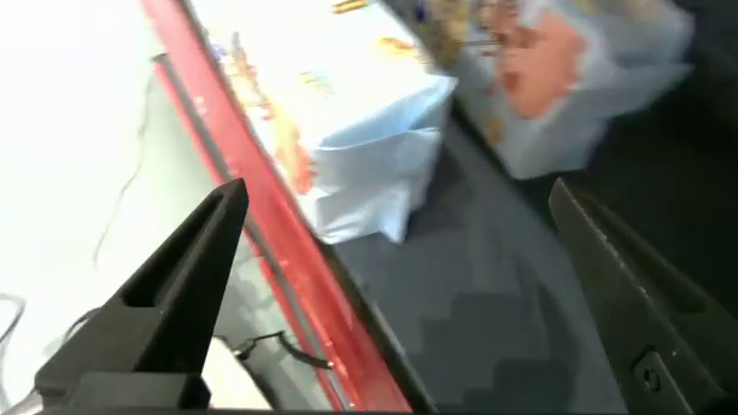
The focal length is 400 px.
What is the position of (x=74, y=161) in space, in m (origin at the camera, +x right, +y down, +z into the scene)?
(-0.941, -0.148, 1.244)

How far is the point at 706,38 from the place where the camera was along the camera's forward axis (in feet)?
0.89

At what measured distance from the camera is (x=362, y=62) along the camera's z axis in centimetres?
17.0

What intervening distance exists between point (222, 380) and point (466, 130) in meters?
0.81

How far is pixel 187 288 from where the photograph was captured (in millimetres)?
86

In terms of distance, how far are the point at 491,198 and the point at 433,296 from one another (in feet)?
0.25

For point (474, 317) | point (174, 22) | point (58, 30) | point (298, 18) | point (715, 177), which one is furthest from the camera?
point (58, 30)

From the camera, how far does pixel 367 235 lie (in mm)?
246

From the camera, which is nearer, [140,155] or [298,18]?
[298,18]

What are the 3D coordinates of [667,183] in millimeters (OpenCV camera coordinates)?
(209, -16, 276)

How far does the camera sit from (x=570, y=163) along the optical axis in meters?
0.26

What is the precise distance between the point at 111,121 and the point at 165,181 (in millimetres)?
307

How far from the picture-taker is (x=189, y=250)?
9.8 centimetres

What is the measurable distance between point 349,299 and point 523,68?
0.16m

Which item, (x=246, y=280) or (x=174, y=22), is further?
(x=246, y=280)

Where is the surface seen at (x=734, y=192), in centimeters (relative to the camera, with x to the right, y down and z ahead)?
(25.6, -1.1, 27.6)

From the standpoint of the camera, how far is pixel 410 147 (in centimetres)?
17.4

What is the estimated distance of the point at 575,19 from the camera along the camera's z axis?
0.605 ft

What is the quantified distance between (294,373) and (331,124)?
95.6 centimetres

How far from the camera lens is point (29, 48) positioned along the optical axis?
138.3 cm

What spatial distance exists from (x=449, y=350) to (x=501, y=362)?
2.9cm

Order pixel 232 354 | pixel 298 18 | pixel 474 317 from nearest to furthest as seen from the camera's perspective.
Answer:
pixel 298 18 → pixel 474 317 → pixel 232 354

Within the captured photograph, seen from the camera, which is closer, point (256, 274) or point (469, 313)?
point (469, 313)
